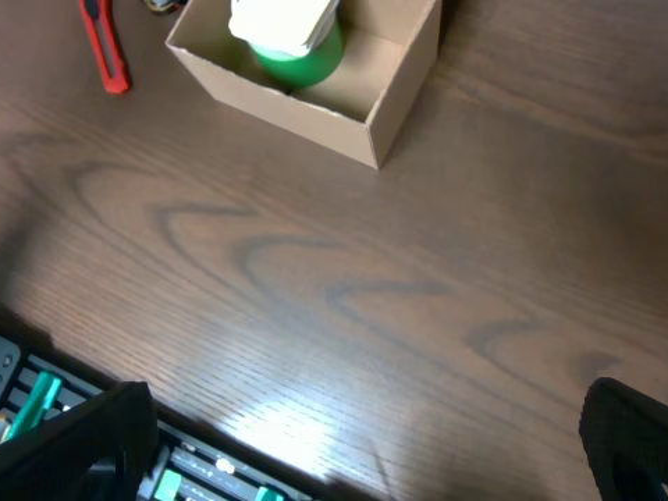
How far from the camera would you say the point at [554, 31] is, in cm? 42.7
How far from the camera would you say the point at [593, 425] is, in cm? 8.8
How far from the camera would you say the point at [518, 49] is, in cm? 43.1
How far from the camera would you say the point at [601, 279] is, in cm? 38.3
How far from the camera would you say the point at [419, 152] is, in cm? 43.1
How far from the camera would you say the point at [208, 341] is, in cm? 43.6
